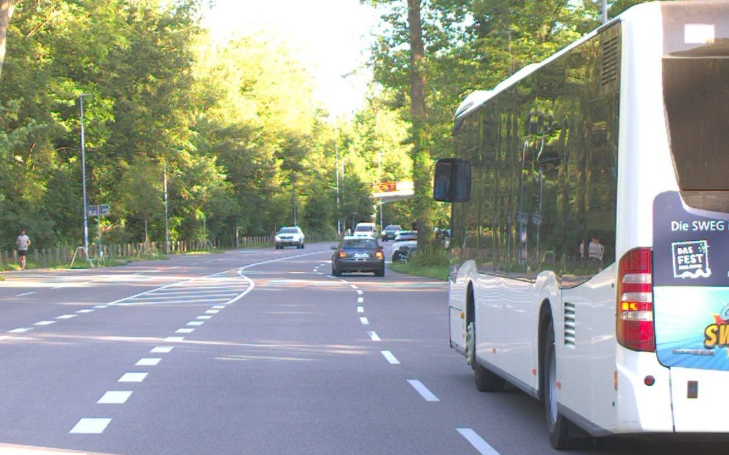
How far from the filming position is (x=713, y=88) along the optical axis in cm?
1170

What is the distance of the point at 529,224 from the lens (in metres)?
18.1

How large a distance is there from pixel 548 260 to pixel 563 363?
1511 mm

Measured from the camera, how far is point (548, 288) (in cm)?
1652

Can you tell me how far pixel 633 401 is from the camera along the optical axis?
12.6 meters

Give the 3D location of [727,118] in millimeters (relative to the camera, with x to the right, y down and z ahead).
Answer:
(1927, -575, 11656)

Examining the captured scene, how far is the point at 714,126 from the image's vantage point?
38.2ft

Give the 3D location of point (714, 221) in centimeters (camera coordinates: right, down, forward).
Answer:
(186, -3, 1163)

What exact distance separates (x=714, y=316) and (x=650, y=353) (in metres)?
0.43

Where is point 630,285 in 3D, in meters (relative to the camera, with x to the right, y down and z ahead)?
(1.52, 0.33, 12.56)

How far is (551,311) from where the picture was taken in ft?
53.4

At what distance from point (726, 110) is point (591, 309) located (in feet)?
9.36

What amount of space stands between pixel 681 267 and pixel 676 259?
0.38 ft

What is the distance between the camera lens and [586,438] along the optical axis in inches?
589

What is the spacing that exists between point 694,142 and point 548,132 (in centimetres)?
520

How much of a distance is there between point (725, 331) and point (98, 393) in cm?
998

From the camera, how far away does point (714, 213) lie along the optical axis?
11.6 m

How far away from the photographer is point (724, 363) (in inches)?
454
